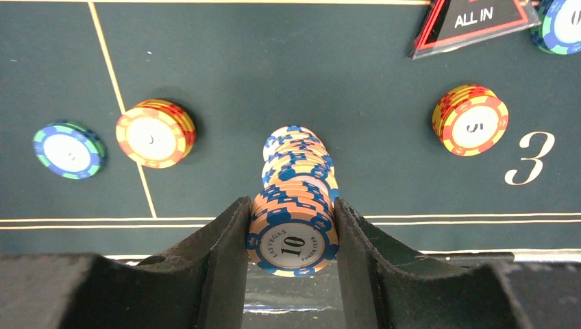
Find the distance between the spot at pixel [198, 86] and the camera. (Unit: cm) The z-distance from the camera to the spot at pixel [198, 86] is 18.1 centimeters.
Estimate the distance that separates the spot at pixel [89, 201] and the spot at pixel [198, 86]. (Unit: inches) The distance from the spot at pixel [89, 201] to the spot at pixel [198, 86] is 5.1 inches.
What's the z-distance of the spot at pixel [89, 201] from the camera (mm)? From the viewpoint of this photo, the spot at pixel [89, 201] is 223 millimeters away.
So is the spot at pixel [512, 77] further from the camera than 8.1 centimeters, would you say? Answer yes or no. Yes
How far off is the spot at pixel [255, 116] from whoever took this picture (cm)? In this image, the depth of the spot at pixel [255, 116] is roughly 19.2 centimeters.
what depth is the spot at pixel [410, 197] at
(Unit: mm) In camera coordinates, the spot at pixel [410, 197] has a depth of 229 millimeters.
